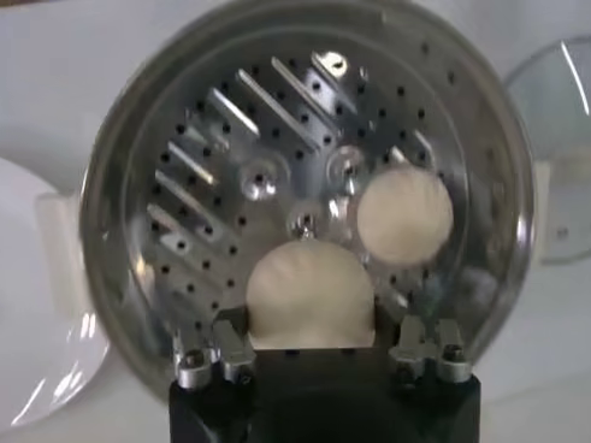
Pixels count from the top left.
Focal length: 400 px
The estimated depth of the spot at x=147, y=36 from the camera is 0.41 m.
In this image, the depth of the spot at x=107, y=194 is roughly 0.25 m.
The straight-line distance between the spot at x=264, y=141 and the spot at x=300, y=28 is 0.08 m.
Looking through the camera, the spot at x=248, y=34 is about 0.28 m away.
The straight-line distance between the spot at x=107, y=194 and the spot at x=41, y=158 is 0.23 m.
